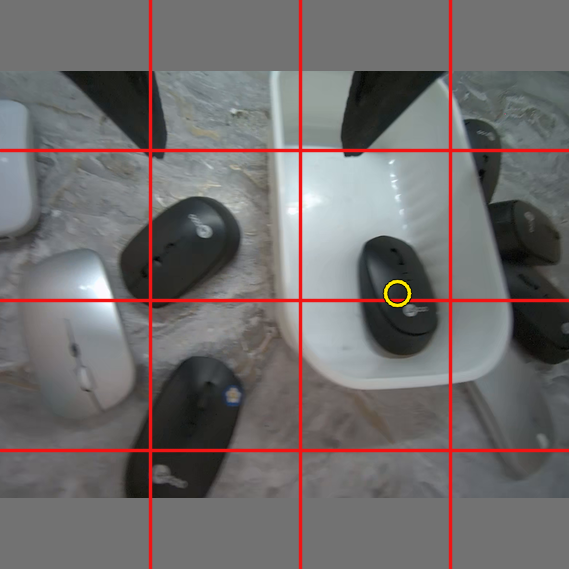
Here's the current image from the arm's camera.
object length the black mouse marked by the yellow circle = 9.6 centimetres
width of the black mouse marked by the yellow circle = 6.1 centimetres
